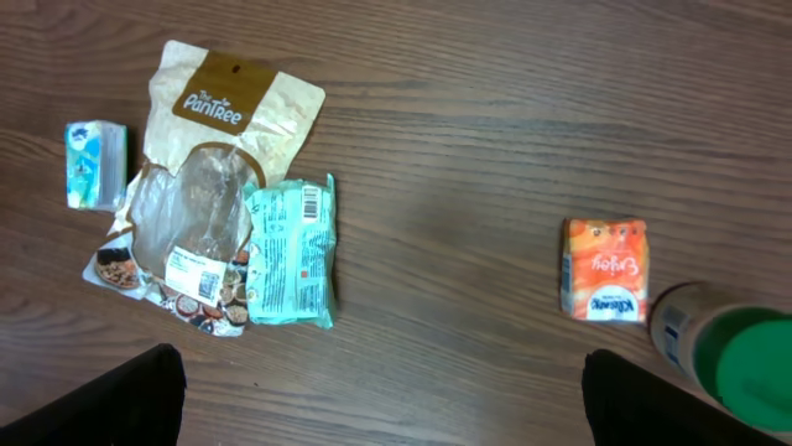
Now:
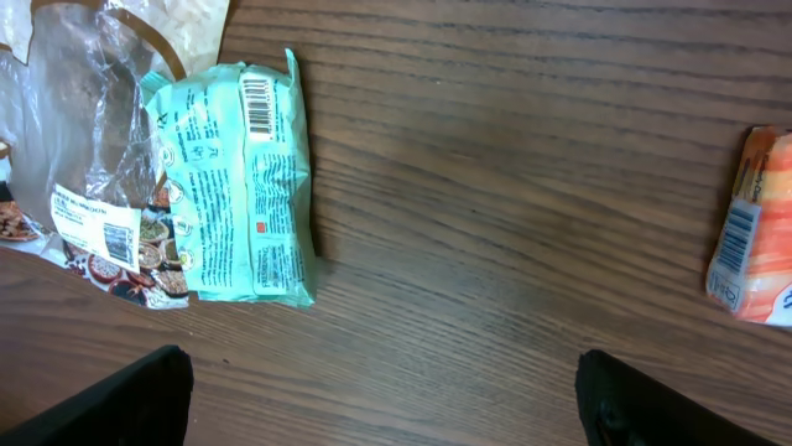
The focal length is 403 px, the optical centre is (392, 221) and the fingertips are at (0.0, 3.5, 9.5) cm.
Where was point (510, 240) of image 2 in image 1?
[453, 283]
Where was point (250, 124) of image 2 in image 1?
[304, 213]
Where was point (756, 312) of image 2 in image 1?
[580, 312]
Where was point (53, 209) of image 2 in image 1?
[169, 262]
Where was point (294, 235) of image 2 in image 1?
[325, 278]
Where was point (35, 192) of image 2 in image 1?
[155, 253]
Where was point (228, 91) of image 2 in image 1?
[294, 194]
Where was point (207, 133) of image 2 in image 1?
[279, 217]
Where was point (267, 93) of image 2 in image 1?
[317, 196]
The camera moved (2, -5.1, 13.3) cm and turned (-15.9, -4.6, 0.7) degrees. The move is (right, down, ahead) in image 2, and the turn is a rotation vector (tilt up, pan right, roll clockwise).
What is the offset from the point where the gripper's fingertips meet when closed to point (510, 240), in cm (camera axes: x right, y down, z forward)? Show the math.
Same point in image 1: (453, 283)
Lens distortion: small
With the camera's turn undone = (453, 283) rotated by (15.9, 4.6, -0.7) degrees = (487, 169)
Disparity in y = 169 - 240 = -71 px
Pixels from centre = 169 - 221 = -52 px
Depth = (focal length * move down - pixels from centre * move ahead) / disparity = (403 * (-5.1) - (-52) * 13.3) / (-71) = (-2055.3 - (-691.6)) / (-71) = -1363.7 / (-71) = 19.2 cm
Right of the camera = (x - centre x) * depth / focal length = (510 - 392) * 19.2 / 403 = 5.6 cm
Down from the camera = (y - centre y) * depth / focal length = (240 - 221) * 19.2 / 403 = 0.9 cm
Offset = (right, down, depth) - fingertips = (5.6, 0.9, 19.2) - (0.0, 3.5, 9.5) = (5.6, -2.6, 9.7) cm
If I closed now, would that point be between the fingertips? no
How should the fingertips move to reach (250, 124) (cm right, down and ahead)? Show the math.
Same point in image 1: (304, 213)
Lens distortion: small
With the camera's turn undone = (304, 213) rotated by (15.9, 4.6, -0.7) degrees = (334, 99)
Disparity in x = 334 - 250 = 84 px
Pixels from centre = 334 - 392 = -58 px
Depth = (focal length * move right - pixels from centre * move ahead) / disparity = (403 * 2 - (-58) * 13.3) / 84 = (806 - (-771.4)) / 84 = 1577.4 / 84 = 18.8 cm
Right of the camera = (x - centre x) * depth / focal length = (250 - 392) * 18.8 / 403 = -6.6 cm
Down from the camera = (y - centre y) * depth / focal length = (124 - 221) * 18.8 / 403 = -4.5 cm
Offset = (right, down, depth) - fingertips = (-6.6, -4.5, 18.8) - (0.0, 3.5, 9.5) = (-6.6, -8.0, 9.3) cm
If I closed now, would that point be between the fingertips? no
